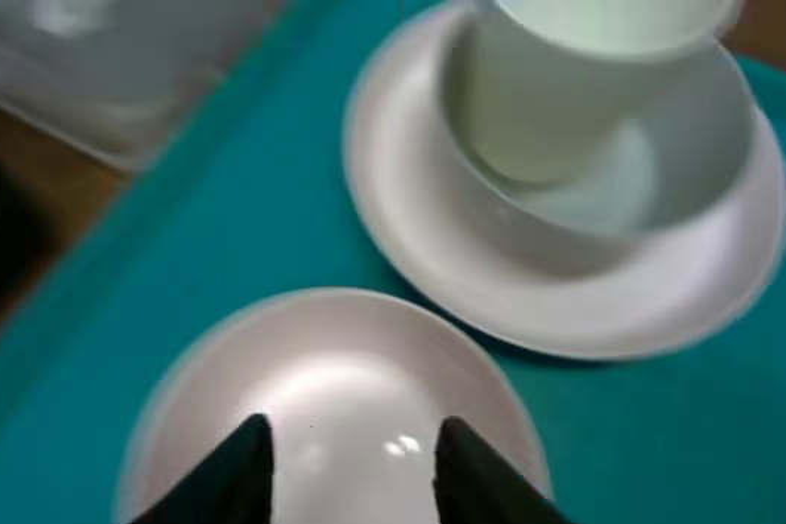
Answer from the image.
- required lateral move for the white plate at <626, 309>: right
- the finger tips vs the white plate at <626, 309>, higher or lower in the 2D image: lower
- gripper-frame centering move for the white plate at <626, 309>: right 108 millimeters; down 24 millimeters
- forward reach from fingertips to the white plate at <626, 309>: 96 millimeters
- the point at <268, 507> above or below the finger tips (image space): below
